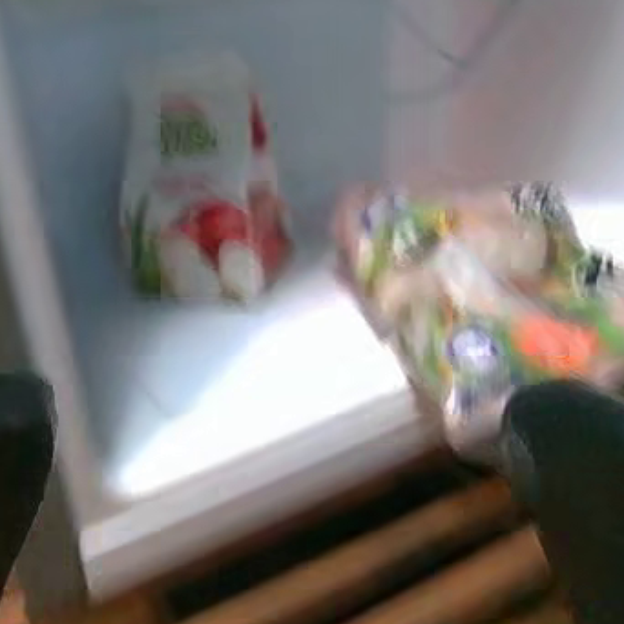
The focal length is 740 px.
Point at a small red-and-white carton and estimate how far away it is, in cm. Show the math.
Position in the image: (192, 181)
Edge pixels: (204, 52), (204, 303)
Span in the image = 303 - 52 = 251 px
True span ≈ 12.1 cm
Depth = focal length * true span / span in the image = 740 * 12.1 / 251 = 35.7 cm
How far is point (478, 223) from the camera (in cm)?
33.3
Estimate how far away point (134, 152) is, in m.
0.37
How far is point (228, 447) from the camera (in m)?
0.29
